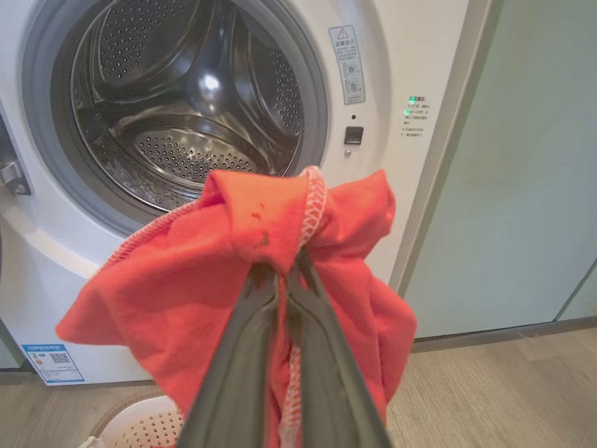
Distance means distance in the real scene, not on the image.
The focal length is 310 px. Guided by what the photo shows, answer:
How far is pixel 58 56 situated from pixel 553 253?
78.0 cm

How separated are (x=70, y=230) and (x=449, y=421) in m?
0.694

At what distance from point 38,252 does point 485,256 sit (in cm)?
66.3

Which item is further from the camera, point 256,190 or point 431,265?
point 431,265

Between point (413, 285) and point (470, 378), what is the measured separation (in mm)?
295

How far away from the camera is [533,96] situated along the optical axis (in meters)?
0.375

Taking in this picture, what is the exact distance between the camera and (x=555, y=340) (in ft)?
2.448

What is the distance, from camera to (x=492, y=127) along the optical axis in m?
0.389

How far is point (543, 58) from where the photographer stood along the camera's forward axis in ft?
1.151

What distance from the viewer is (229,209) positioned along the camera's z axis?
99mm

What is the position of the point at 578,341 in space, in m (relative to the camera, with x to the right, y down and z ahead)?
(0.689, 0.291, 0.745)

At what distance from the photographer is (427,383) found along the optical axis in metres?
0.629

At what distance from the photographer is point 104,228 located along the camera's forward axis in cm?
39.4

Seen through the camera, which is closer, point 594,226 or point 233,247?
point 233,247

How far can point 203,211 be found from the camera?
0.108m

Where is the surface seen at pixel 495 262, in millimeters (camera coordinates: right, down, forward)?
(342, 67, 535)

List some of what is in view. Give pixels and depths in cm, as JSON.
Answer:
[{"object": "washing machine", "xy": [393, 156], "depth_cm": 38.0}, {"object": "clothes", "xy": [194, 274], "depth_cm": 10.6}]

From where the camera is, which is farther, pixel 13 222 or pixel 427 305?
pixel 427 305
